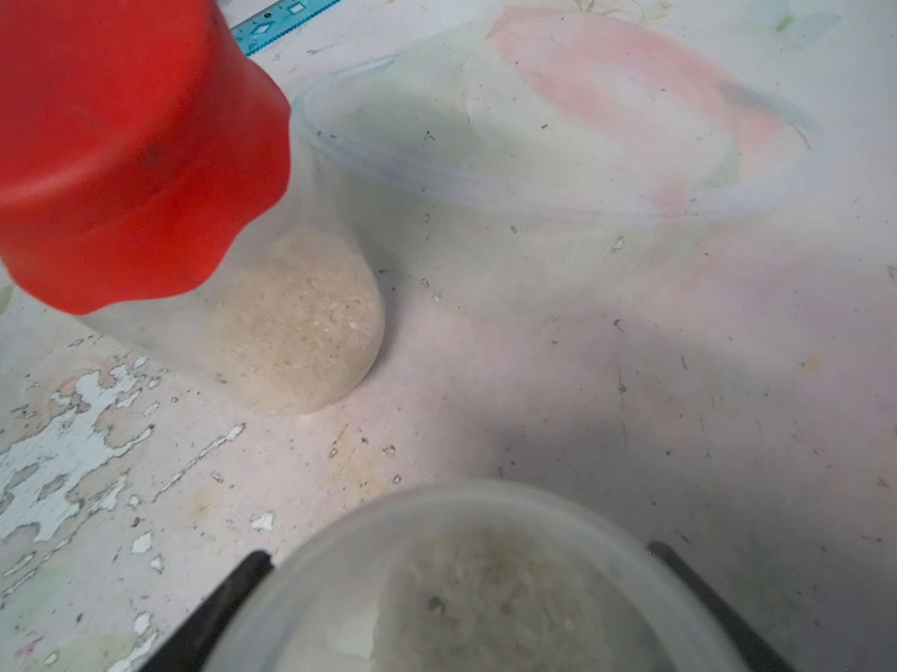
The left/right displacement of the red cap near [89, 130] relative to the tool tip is 6 centimetres to the left.
